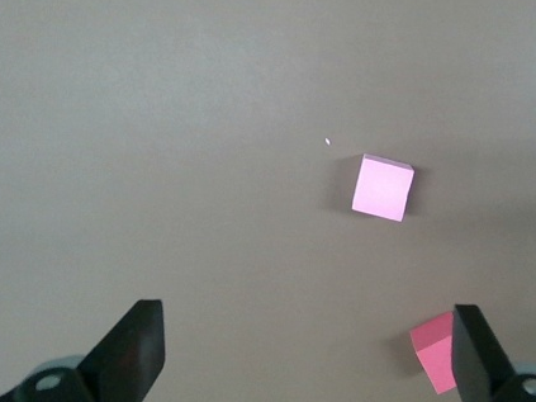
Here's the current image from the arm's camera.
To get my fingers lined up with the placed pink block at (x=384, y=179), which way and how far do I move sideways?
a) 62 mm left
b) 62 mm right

b

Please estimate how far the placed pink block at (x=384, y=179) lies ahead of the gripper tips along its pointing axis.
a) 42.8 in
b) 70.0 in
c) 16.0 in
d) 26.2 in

c

